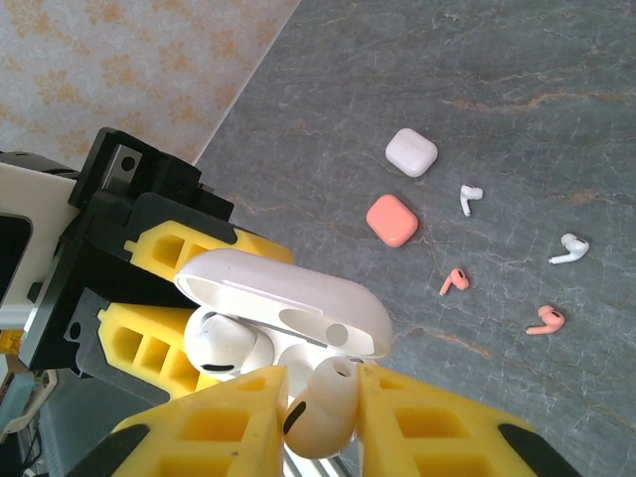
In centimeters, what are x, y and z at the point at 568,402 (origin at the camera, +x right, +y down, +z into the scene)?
(20.4, 13.9, 31.8)

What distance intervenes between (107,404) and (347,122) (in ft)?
2.019

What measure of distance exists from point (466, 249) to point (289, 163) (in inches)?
11.43

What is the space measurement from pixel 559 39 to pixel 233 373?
18.21 inches

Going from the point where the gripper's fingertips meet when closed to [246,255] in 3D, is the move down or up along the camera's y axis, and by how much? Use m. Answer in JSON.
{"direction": "up", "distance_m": 0.030}

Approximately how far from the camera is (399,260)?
1.430 feet

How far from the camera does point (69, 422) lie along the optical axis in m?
0.716

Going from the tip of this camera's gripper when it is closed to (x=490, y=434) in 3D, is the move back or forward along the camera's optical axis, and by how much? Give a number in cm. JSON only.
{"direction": "back", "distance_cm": 3.3}

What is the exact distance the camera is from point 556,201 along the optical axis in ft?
1.187

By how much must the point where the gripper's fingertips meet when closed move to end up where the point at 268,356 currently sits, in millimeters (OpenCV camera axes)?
(-16, 1, 23)

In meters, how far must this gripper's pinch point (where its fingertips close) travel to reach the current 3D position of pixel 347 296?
0.022

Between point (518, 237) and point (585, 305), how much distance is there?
8.2 cm

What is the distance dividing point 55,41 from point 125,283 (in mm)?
593

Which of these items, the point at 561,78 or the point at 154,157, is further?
the point at 561,78

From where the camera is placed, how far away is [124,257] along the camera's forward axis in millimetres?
135

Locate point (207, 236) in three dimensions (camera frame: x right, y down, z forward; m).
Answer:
(-0.038, 0.000, 0.129)

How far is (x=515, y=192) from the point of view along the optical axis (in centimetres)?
38.5

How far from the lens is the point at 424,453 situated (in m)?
0.057

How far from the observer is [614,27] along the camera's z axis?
0.372 m

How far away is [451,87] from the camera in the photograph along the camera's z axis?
455 mm

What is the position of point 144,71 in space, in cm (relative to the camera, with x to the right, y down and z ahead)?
(-30.1, -27.8, 65.4)

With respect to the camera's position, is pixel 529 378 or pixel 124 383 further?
pixel 529 378

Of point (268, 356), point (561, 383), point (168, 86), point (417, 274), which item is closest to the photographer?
point (268, 356)

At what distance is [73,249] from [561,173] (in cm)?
39.5

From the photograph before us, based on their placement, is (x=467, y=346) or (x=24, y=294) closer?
(x=24, y=294)

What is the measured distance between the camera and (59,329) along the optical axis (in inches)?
5.81

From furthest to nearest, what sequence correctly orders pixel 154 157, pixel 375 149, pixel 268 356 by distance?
1. pixel 375 149
2. pixel 154 157
3. pixel 268 356
